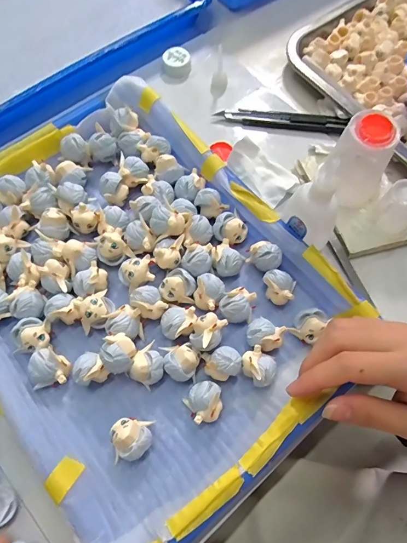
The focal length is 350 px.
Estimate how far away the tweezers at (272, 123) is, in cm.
35.3
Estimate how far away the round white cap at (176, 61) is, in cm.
36.8
